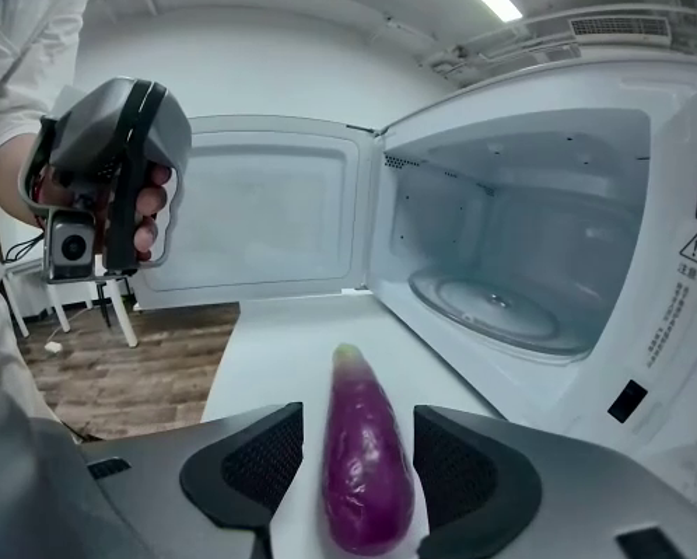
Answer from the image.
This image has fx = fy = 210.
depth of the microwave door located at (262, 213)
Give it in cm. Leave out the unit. 26.8
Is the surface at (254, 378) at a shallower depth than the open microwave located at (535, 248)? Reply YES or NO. YES
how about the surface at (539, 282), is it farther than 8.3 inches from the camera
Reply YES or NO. YES
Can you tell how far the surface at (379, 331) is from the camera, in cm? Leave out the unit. 26.0
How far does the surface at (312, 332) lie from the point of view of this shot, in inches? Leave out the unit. 9.8
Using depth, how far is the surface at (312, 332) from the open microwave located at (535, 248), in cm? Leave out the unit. 40.6
